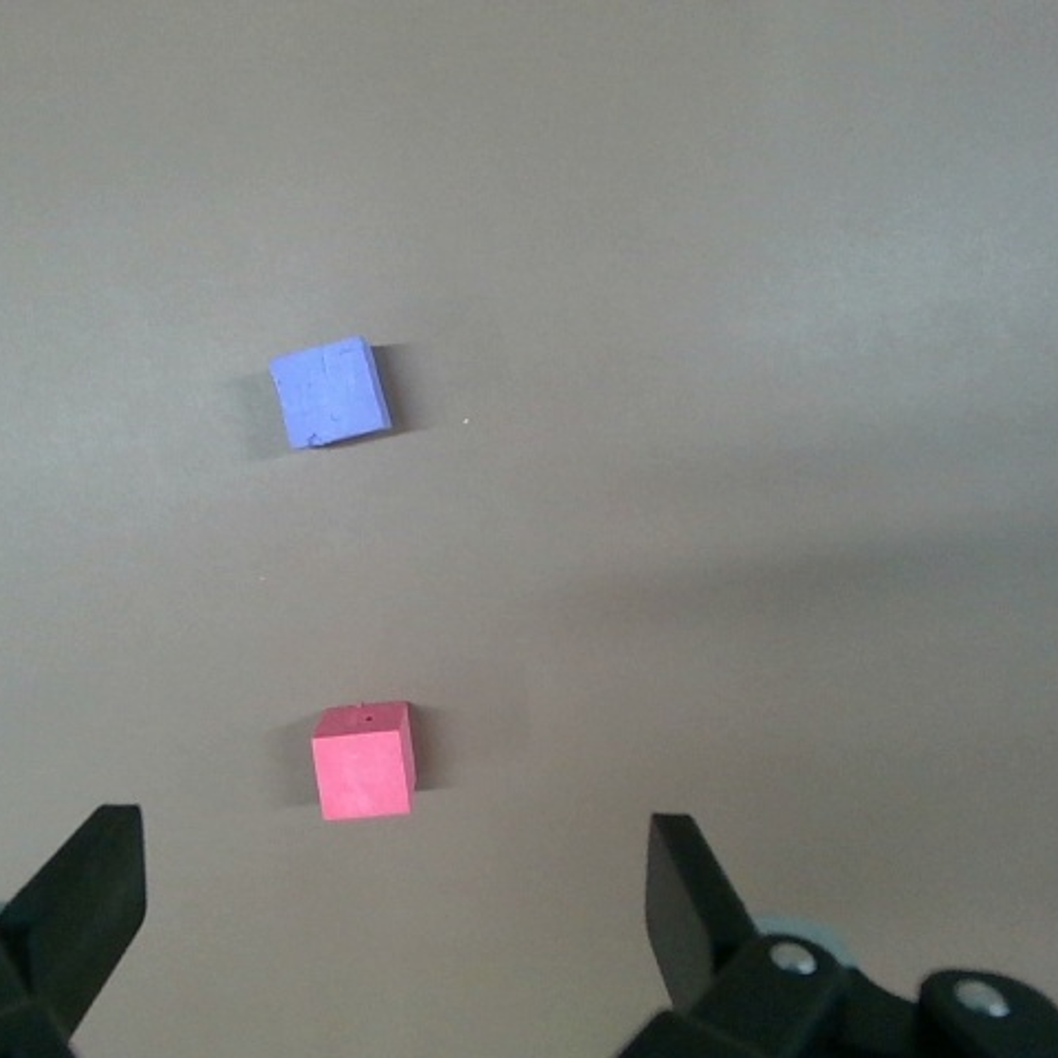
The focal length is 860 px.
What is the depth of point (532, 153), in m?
0.574
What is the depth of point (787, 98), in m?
0.566
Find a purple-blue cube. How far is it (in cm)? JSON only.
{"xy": [333, 395], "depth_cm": 54.5}
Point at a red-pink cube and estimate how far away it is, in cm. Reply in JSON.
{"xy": [366, 765], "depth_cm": 57.6}
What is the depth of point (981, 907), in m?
0.636
